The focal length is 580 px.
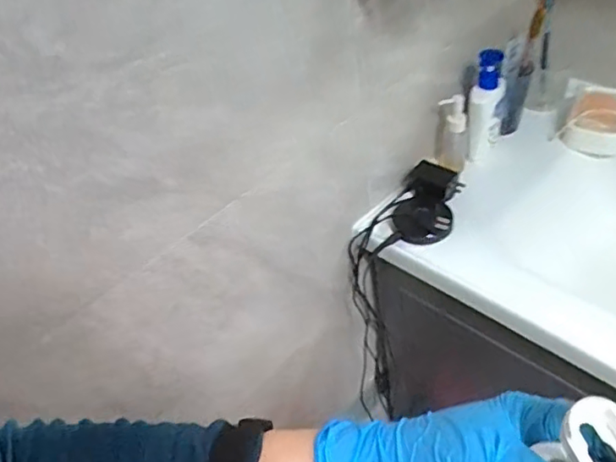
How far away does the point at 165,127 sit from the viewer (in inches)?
19.98

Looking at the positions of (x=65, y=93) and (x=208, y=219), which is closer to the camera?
(x=65, y=93)

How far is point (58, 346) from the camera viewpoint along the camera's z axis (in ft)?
1.808

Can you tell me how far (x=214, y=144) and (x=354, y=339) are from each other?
0.479m

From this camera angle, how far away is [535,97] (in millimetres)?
1008

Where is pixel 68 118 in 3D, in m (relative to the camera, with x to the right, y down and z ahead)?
(-0.184, -0.086, 0.452)

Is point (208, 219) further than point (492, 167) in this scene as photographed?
No

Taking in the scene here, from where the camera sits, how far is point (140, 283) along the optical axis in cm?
60.2

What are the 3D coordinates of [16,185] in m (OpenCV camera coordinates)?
(-0.225, -0.035, 0.456)

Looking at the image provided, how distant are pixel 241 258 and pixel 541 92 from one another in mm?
643

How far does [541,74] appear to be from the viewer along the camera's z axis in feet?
3.276

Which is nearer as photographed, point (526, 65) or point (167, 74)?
point (167, 74)

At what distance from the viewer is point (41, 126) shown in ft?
1.436

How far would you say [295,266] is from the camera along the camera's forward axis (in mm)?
791

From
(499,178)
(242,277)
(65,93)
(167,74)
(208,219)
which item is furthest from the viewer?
(499,178)

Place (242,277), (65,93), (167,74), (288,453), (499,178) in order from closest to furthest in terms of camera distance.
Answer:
(288,453)
(65,93)
(167,74)
(242,277)
(499,178)

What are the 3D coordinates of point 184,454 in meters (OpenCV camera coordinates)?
(-0.064, 0.115, 0.302)

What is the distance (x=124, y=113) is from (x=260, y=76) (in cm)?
16.7

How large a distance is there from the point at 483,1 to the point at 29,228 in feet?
2.263

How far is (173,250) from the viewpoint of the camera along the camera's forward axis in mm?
609

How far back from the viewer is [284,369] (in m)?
0.819

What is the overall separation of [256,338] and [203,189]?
0.847 ft

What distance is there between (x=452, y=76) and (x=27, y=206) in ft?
2.077
